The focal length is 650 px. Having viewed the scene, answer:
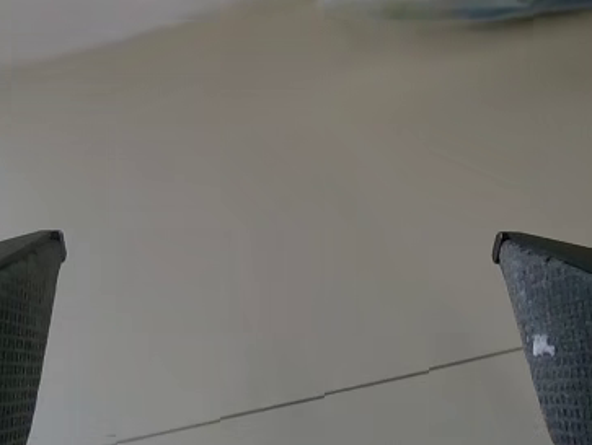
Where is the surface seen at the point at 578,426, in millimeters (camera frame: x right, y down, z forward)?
(35, 25, 85)

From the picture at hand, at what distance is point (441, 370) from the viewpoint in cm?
26.6

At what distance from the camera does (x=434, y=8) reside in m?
0.44

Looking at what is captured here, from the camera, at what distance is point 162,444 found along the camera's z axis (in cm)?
26.7

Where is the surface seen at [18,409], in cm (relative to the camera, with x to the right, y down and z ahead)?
(-3.5, 2.4, 7.7)

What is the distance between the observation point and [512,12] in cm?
43.5

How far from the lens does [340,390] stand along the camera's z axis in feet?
0.89

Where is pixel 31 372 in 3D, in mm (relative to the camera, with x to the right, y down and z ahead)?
(-35, 20, 83)

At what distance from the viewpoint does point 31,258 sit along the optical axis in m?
0.08

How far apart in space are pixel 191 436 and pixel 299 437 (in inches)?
1.81

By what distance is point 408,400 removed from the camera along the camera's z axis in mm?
259

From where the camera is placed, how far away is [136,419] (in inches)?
10.94

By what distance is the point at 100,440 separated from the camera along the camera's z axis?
273 millimetres
